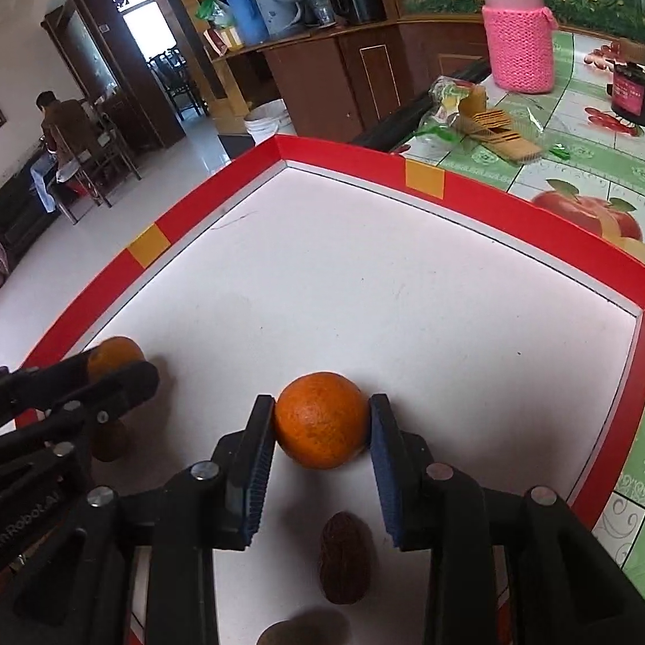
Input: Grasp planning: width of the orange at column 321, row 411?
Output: 3.0 centimeters
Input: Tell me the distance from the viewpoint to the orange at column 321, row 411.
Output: 10.3 centimeters
